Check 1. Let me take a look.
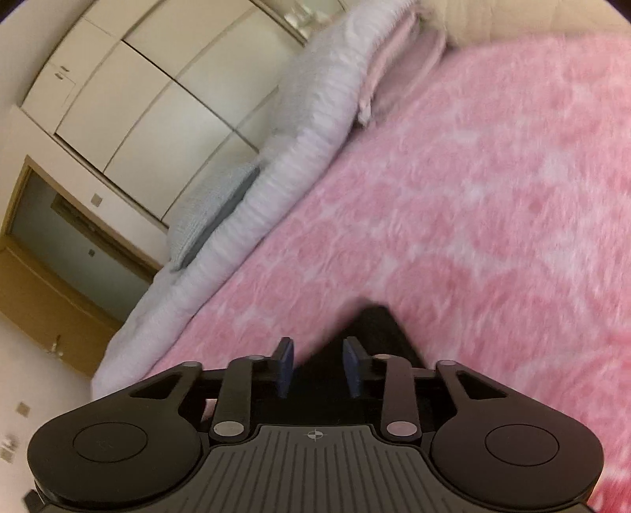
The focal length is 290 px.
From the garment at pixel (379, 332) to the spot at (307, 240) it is 32.7 centimeters.
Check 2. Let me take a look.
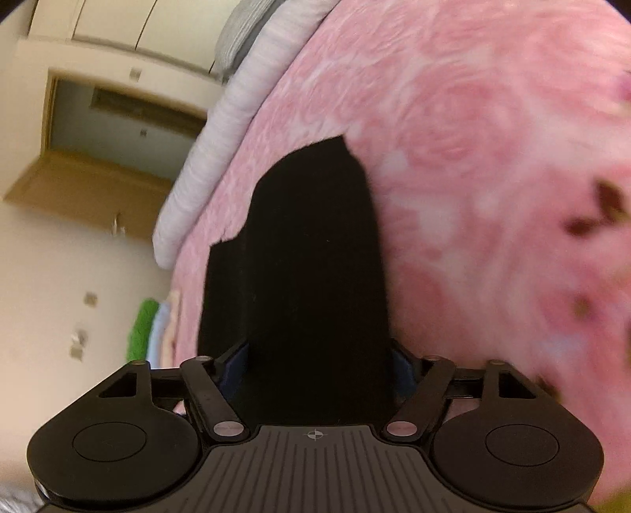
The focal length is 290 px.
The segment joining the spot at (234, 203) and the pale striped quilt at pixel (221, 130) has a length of 26.5 centimeters.
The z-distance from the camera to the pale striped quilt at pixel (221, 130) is 69.7 centimeters.
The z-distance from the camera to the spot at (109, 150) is 274.6 centimeters.
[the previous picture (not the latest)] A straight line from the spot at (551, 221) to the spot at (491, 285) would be 9.7 centimeters long.
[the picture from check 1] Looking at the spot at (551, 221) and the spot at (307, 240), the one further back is the spot at (307, 240).
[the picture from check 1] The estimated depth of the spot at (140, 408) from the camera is 5.8 centimeters.
